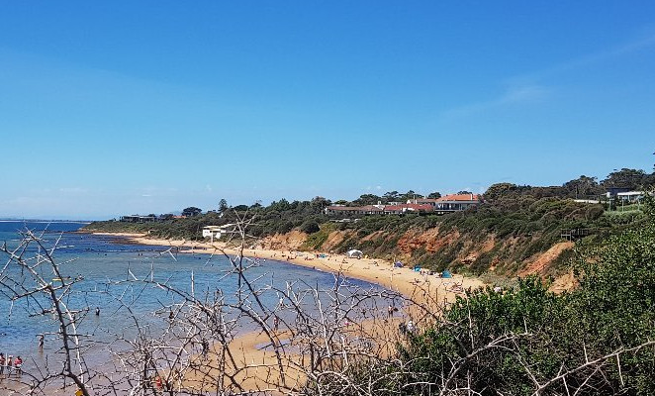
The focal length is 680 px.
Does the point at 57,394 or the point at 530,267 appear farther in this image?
the point at 530,267

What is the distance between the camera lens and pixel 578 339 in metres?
9.61

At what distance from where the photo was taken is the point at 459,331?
33.4ft

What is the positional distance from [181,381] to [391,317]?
6.09m

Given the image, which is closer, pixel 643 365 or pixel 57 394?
pixel 643 365

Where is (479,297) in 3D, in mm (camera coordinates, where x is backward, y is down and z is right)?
(-13053, 1852, 2785)

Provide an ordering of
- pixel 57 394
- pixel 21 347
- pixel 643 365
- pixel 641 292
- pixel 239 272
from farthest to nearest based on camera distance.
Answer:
pixel 21 347 → pixel 57 394 → pixel 641 292 → pixel 643 365 → pixel 239 272

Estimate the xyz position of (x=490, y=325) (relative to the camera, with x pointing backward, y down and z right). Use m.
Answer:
(-10.60, 1.92, 2.42)

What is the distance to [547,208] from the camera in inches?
2380

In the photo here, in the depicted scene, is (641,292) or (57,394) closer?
(641,292)

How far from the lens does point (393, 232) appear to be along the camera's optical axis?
230 feet

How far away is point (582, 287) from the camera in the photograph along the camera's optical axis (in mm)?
12907

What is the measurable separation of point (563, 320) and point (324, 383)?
6762mm

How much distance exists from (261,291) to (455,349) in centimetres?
441

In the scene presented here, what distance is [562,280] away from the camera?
34310 mm

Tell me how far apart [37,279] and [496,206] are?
81364 millimetres

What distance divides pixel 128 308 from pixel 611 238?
10.2 metres

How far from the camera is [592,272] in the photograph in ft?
41.8

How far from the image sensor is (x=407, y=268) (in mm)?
57022

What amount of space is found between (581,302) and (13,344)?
23.1 metres

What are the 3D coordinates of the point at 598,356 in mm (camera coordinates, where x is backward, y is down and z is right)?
(-9278, 2062, 3471)

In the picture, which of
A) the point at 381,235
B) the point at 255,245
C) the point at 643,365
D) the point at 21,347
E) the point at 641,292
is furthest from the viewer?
the point at 381,235

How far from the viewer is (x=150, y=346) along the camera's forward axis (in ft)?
15.0
